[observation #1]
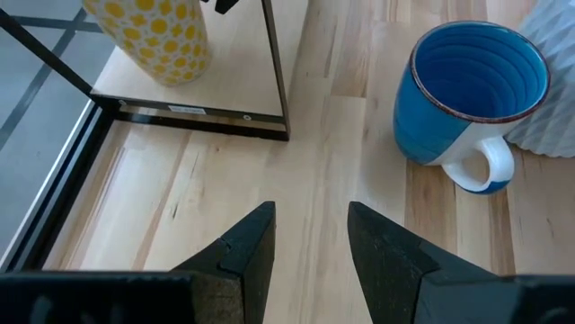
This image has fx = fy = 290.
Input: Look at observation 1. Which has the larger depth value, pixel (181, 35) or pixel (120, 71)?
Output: pixel (120, 71)
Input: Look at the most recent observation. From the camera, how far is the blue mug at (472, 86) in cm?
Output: 24.2 cm, roughly.
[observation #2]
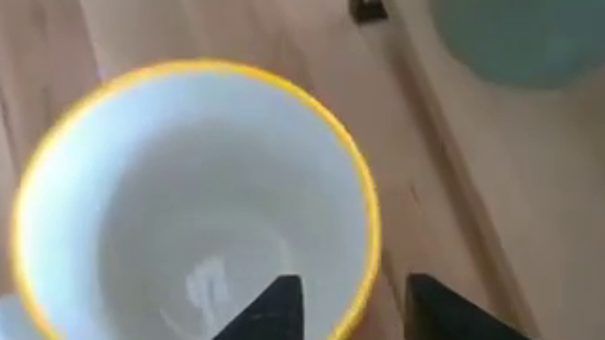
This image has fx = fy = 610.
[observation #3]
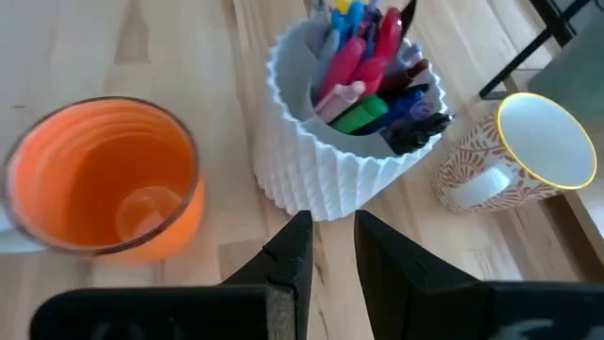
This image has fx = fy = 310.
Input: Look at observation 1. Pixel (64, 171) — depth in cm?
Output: Roughly 28.7 cm from the viewpoint.
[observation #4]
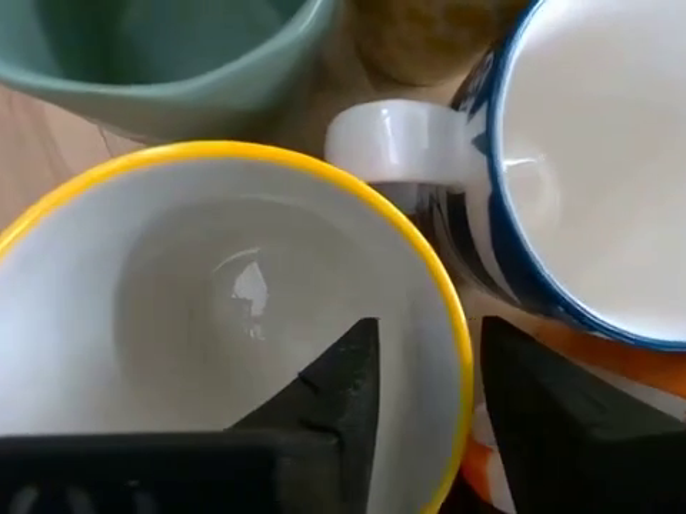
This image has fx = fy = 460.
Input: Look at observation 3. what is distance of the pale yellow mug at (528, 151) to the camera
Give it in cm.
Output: The camera is 26.3 cm from the pale yellow mug at (528, 151).
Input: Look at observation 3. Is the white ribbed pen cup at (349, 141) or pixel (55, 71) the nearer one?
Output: Closer: the white ribbed pen cup at (349, 141)
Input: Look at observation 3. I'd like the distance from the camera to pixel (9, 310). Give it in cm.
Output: Approximately 20.4 cm.
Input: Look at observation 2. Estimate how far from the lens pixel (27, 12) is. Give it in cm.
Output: Approximately 27.6 cm.
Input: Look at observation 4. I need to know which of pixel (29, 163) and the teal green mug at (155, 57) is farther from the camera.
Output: Pixel (29, 163) is further.
